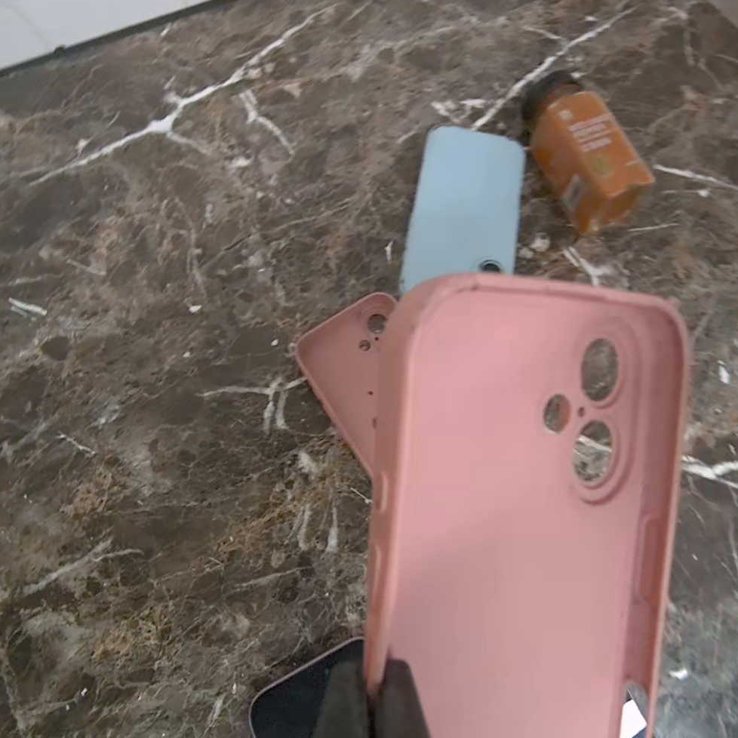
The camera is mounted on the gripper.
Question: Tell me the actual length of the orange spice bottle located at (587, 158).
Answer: 113 millimeters

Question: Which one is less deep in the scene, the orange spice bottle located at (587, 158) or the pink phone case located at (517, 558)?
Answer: the pink phone case

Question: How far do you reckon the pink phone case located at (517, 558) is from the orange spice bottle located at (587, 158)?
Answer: 319 millimeters

